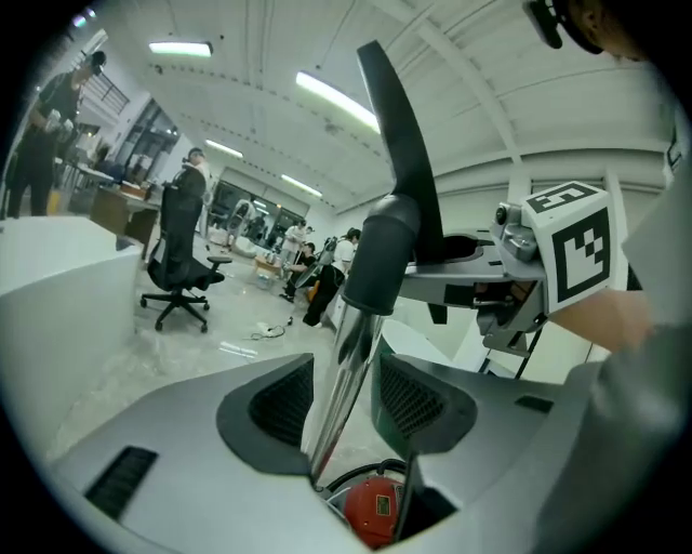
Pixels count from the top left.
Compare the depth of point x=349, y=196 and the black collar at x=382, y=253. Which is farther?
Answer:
Point x=349, y=196 lies farther out.
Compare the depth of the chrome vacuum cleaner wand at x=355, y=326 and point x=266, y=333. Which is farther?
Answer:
Point x=266, y=333 lies farther out.
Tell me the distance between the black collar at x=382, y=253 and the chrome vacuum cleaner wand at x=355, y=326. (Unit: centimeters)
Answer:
Roughly 4.7 centimeters in a straight line.
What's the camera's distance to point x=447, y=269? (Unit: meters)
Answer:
Close to 0.110 meters.
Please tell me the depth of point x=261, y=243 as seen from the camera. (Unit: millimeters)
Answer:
Its depth is about 4508 millimeters.
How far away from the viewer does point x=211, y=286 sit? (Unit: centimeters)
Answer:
The depth is 179.9 centimeters.
